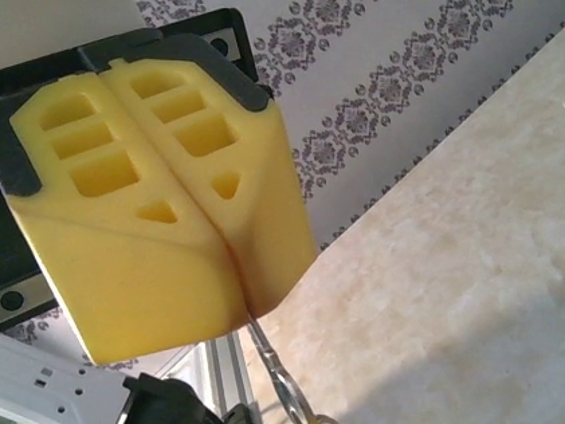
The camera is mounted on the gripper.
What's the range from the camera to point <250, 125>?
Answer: Roughly 9.7 cm.
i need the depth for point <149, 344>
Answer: 8.7 cm from the camera.
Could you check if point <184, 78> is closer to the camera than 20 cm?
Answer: Yes
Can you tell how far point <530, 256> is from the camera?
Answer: 44.0 cm from the camera.
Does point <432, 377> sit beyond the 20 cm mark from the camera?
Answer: Yes
